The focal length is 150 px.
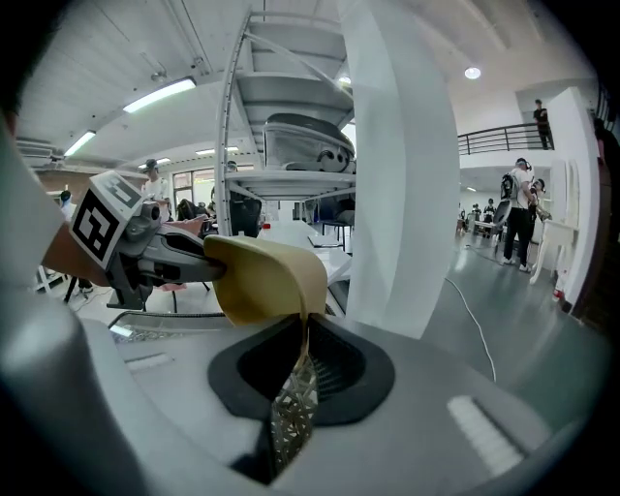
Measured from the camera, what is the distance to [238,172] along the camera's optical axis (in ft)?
1.285

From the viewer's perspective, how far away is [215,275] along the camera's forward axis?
0.504 ft

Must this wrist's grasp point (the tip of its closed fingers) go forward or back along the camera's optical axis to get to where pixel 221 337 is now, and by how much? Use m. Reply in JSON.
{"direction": "back", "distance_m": 0.042}

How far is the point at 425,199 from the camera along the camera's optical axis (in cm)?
26.2

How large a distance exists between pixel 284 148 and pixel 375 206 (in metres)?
0.354

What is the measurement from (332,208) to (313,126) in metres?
1.305

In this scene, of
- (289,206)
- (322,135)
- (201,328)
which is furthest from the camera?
(289,206)

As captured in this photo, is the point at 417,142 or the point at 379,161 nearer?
the point at 417,142

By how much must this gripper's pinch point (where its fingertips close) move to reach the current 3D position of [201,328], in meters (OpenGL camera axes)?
(-0.246, -0.143, -0.166)

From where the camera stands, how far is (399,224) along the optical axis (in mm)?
276

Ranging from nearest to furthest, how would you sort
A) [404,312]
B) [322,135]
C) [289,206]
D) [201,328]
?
[201,328] → [404,312] → [322,135] → [289,206]

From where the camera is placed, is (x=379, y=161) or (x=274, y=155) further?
(x=274, y=155)

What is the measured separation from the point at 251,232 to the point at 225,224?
1.416 metres

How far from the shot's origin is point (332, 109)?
1.948 feet

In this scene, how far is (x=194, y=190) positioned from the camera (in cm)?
421.2

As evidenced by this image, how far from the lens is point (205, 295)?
151.2 centimetres

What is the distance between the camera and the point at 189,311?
1220 mm

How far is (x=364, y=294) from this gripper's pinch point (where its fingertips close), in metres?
0.378

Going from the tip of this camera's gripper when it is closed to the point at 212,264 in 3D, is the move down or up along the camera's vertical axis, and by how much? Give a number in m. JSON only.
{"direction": "up", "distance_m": 0.031}

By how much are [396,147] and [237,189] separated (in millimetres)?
634

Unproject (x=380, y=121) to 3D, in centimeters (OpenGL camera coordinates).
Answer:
(17.2, 29.8, -26.9)

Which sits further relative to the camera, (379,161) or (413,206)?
(379,161)

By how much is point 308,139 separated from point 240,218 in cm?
145.3

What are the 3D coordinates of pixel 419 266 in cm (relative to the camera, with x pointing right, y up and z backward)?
(26.9, -5.1, -30.3)

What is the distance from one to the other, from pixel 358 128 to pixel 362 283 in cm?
47.6

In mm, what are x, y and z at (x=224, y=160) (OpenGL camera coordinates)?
(-255, 259, -373)

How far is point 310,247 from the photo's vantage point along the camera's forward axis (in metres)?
0.956
